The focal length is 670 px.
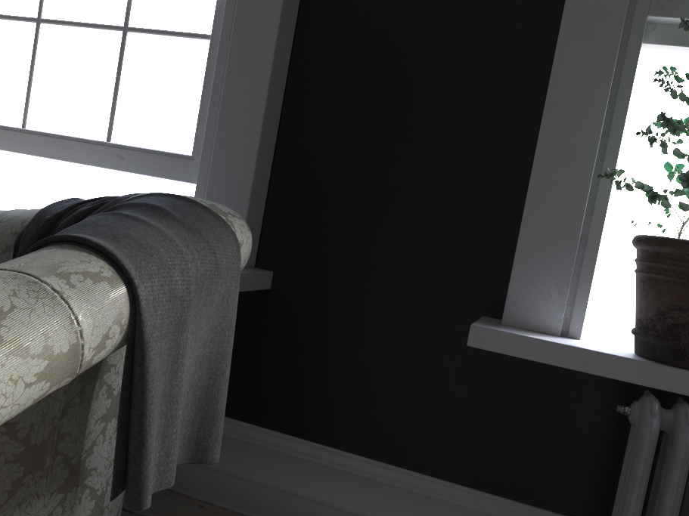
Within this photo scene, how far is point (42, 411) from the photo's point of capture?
48.8 inches

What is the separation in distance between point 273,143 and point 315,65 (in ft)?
1.04

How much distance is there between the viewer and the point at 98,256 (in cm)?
113

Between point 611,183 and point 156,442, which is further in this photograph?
point 611,183

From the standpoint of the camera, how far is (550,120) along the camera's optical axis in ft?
6.74

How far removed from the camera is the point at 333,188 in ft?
7.95

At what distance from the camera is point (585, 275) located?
6.73ft

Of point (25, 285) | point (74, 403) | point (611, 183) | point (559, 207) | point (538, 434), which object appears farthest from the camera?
point (538, 434)

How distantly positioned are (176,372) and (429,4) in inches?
64.6

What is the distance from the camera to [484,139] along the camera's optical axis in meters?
2.26

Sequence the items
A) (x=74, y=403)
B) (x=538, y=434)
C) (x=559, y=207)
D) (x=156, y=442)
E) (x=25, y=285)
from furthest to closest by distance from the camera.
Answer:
(x=538, y=434) > (x=559, y=207) > (x=74, y=403) > (x=156, y=442) > (x=25, y=285)

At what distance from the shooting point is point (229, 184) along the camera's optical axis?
2.40m

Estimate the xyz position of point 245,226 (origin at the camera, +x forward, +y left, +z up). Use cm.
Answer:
(162, 24, 8)

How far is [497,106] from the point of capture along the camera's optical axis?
2.24 meters

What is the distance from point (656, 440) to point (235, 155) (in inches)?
63.1

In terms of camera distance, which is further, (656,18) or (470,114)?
(470,114)

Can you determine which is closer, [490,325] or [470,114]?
[490,325]

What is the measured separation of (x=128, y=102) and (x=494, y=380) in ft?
5.74

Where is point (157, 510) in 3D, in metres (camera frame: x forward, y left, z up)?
(2.40, 0.67, -0.91)

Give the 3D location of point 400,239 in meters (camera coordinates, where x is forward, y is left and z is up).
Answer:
(2.34, -0.20, 0.06)

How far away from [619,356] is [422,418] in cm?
74

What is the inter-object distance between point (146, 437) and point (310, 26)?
1757mm

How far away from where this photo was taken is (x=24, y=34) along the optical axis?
282cm
